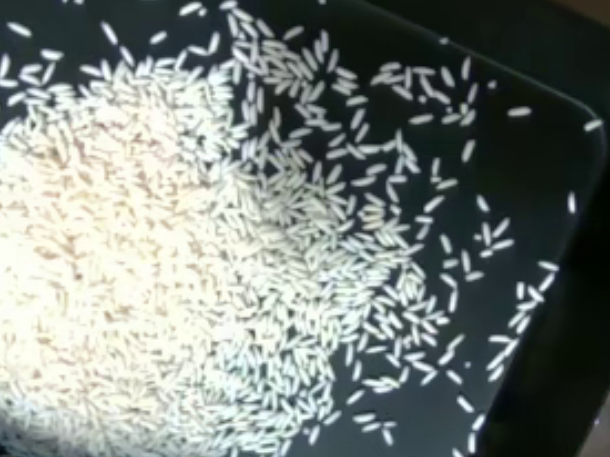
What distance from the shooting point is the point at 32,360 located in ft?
0.72

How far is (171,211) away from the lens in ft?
0.71

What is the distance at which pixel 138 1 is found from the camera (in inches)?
8.27

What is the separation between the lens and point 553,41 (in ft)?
0.63

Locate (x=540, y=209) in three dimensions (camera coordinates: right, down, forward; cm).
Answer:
(7.2, -0.6, 22.0)

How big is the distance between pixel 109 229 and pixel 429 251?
96 millimetres

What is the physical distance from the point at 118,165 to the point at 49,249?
32 millimetres

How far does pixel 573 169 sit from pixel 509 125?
0.081 ft

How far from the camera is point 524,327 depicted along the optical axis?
0.22 m

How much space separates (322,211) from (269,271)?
0.02 metres

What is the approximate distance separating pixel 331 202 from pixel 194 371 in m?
0.07

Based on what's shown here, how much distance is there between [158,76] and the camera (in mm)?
212

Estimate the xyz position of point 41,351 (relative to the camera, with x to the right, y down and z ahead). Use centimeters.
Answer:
(-7.9, 3.7, 21.8)

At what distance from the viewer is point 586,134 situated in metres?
0.22

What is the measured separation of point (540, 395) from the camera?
0.715 feet

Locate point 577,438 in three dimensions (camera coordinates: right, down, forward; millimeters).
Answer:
(75, 58, 195)

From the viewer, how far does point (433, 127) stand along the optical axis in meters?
0.22

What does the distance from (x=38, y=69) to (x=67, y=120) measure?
1.7 centimetres
